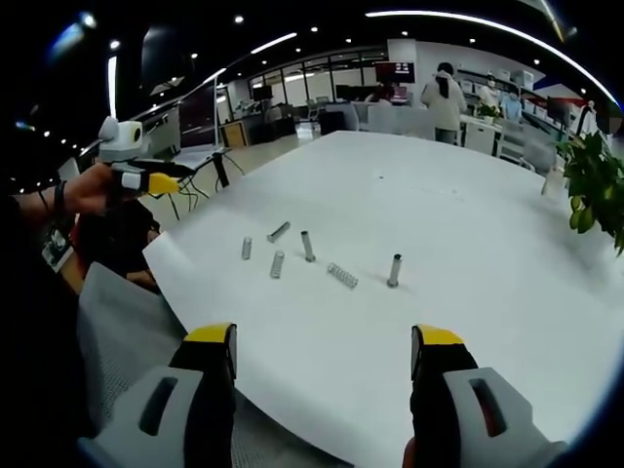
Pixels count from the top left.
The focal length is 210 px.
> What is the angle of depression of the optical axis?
roughly 38 deg
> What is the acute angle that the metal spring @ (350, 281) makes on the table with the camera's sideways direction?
roughly 47 deg
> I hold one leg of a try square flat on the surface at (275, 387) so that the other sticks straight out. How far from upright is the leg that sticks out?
roughly 0 deg
